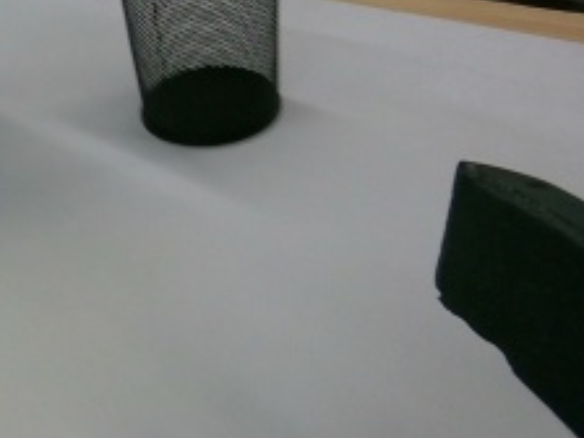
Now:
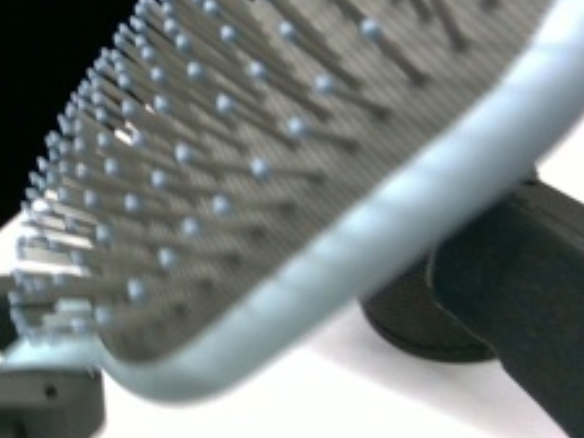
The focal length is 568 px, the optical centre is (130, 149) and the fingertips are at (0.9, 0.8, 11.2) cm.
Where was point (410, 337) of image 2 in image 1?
[168, 128]
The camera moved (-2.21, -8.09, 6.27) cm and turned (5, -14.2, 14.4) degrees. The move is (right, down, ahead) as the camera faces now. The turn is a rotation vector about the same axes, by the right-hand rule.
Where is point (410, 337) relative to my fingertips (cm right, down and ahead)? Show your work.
In image 1: (168, 128)
Lens distortion: small
With the camera's turn undone = (168, 128) rotated by (-5, 14.2, -14.4) degrees = (313, 150)
Shift in y = 150 − 337 = -187 px
Pixels from centre = 150 − 149 = 1 px
Depth = (focal length × move down − pixels from centre × move ahead) ÷ shift = (568 × (-8.09) − 1 × 6.27) ÷ (-187) = (-4595.12 − 6.27) ÷ (-187) = -4601.39 ÷ (-187) = 24.6 cm
Right of the camera = (x − centre x) × depth ÷ focal length = (410 − 130) × 24.6 ÷ 568 = 12.1 cm
Down from the camera = (y − centre y) × depth ÷ focal length = (337 − 149) × 24.6 ÷ 568 = 8.1 cm
From the fingertips = (right, down, depth) − fingertips = (12.1, 8.1, 24.6) − (0.9, 0.8, 11.2) = (11.2, 7.3, 13.4) cm
Between the fingers? no
